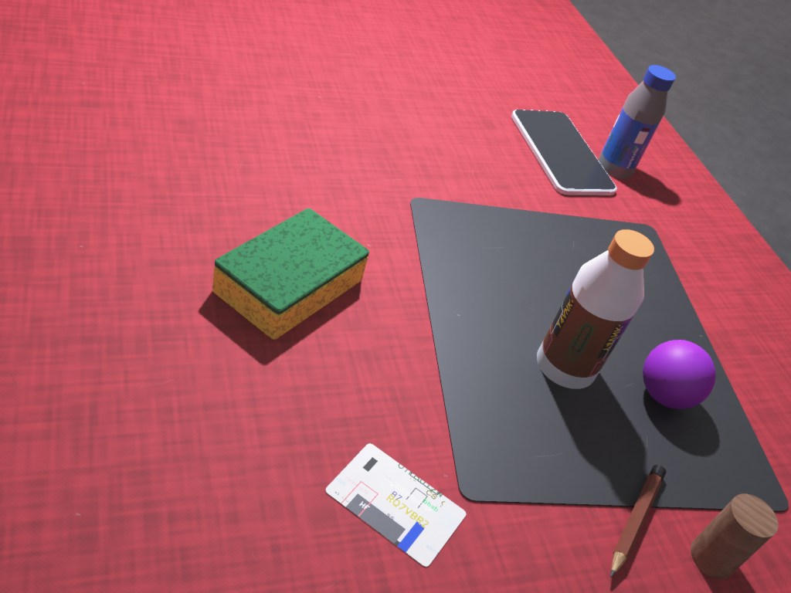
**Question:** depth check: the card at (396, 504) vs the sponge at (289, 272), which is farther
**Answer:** The sponge.

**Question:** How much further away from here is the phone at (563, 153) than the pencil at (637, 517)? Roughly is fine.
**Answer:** 0.34 m.

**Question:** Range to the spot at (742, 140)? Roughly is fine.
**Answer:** 2.61 m.

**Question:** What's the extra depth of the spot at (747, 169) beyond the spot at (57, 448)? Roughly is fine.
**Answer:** 1.95 m.

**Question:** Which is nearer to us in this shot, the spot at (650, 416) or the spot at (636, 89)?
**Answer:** The spot at (650, 416).

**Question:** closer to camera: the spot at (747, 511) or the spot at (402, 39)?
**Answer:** The spot at (747, 511).

